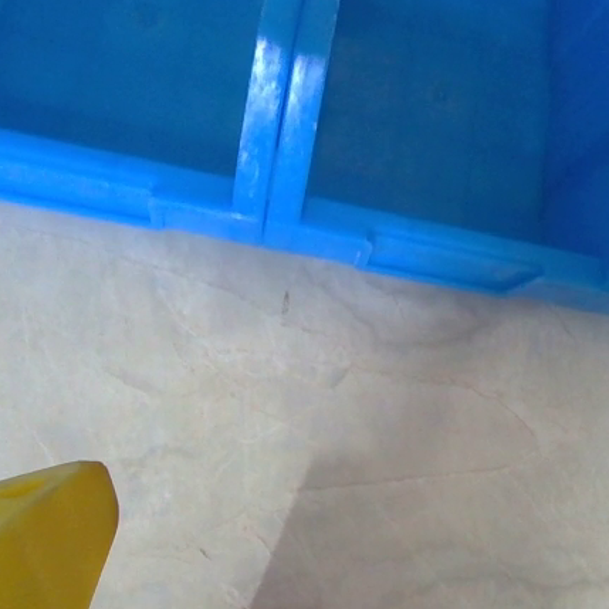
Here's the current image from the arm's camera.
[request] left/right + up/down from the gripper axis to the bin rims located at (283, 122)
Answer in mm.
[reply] The gripper should go 35 mm left and 39 mm up.
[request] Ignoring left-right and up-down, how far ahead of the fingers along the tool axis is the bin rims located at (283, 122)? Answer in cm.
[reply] 12.0 cm or so.
